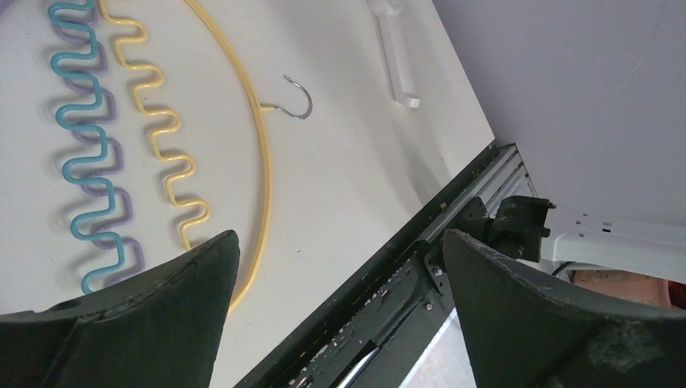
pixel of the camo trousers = Camo trousers not visible.
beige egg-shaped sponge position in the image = No beige egg-shaped sponge visible.
L/R of the black arm-mount bar at [389, 283] w.r.t. gripper = right
